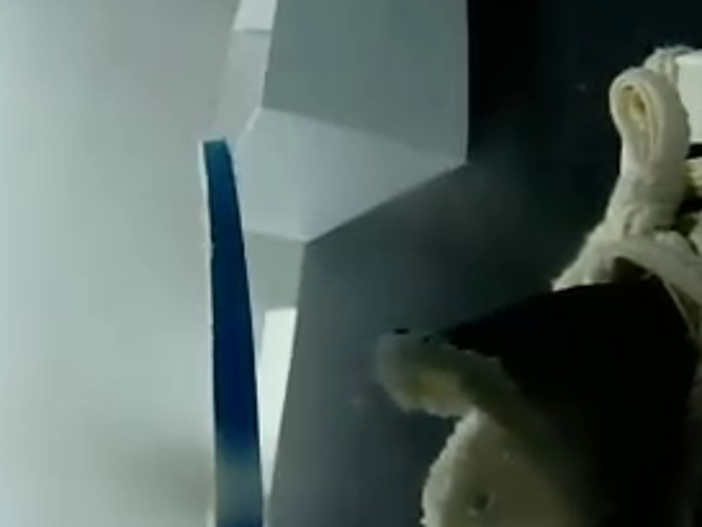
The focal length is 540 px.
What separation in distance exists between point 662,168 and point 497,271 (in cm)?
20.0

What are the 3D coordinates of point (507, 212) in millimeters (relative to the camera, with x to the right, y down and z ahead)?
(92, -33, 310)

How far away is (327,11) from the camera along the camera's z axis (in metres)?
0.339

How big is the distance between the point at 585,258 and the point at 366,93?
24.4 cm

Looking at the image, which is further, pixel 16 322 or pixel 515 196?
pixel 16 322

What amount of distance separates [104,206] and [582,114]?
4.462 feet

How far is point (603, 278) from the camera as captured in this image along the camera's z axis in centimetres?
11.7

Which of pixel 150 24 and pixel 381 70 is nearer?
pixel 381 70

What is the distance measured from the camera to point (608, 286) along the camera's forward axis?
0.355 feet

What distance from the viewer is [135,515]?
4.220 feet

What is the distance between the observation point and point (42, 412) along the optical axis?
4.079ft

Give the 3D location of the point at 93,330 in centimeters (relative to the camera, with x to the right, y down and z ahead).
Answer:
(-67.8, 15.9, 132.2)

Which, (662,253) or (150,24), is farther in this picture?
(150,24)

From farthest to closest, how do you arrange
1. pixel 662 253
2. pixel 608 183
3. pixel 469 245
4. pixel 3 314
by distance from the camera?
pixel 3 314
pixel 469 245
pixel 608 183
pixel 662 253

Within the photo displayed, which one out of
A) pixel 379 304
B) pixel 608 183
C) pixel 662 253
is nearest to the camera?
pixel 662 253

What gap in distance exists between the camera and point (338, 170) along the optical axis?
16.37 inches

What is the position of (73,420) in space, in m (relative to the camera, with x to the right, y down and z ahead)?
(-0.737, 0.399, 1.269)

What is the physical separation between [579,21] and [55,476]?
1.505 meters

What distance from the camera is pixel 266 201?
1.721ft

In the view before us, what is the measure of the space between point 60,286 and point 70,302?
52 mm

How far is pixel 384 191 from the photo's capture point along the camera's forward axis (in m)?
0.458

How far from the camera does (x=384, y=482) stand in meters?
0.383

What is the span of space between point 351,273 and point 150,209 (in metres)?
1.039
